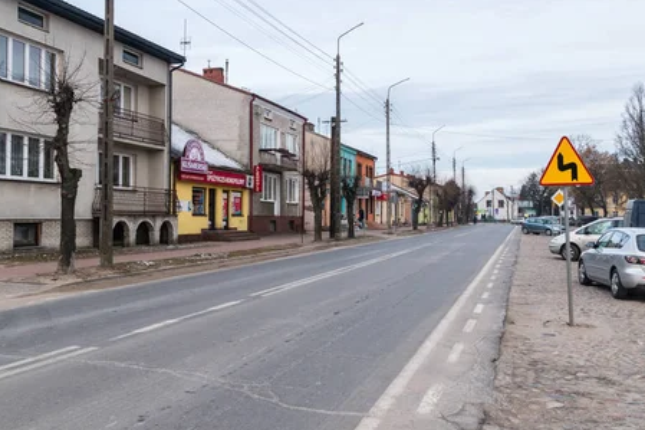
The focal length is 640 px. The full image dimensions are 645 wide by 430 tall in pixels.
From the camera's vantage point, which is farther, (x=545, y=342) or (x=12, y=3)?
(x=12, y=3)

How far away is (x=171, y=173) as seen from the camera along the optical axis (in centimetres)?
2989

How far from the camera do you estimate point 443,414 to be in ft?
17.9

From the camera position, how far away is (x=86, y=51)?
23.9 m

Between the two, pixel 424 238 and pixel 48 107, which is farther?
pixel 424 238

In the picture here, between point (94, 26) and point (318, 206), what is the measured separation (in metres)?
15.4

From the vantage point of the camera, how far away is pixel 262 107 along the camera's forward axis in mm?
40767

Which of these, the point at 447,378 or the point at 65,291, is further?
the point at 65,291

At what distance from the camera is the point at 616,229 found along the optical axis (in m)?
14.6

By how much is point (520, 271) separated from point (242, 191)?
21.0 meters

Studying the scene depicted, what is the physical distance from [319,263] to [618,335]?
12646 millimetres

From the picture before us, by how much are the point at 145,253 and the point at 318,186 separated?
44.4 ft

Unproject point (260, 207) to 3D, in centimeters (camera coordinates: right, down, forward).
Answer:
(-386, -46, 4019)

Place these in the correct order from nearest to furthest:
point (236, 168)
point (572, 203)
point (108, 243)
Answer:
point (108, 243), point (236, 168), point (572, 203)

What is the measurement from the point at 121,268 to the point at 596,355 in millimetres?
13079

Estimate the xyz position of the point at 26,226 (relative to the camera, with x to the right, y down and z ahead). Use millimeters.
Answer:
(-9891, 379, 21460)

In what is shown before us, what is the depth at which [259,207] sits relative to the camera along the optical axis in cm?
3994

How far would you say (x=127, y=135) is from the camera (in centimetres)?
2618

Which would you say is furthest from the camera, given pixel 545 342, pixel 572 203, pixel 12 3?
pixel 572 203

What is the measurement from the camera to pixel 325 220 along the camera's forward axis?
54.1m

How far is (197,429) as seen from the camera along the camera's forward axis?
4933 mm

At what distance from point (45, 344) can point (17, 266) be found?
415 inches

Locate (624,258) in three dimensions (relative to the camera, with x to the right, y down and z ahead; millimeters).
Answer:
(6027, 856, 12986)
